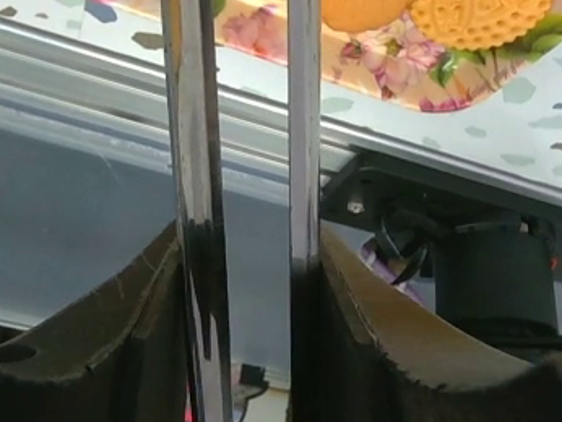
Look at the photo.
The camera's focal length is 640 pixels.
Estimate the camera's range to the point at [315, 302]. 111mm
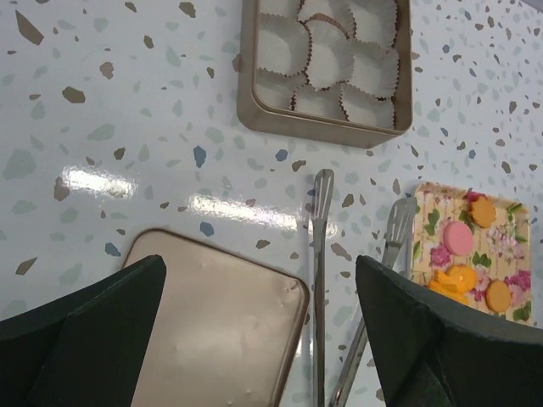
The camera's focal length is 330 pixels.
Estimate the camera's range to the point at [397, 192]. 416mm
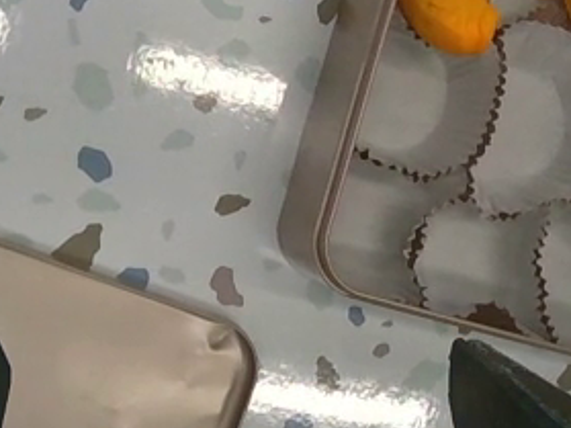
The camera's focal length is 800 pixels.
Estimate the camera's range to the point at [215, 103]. 337mm
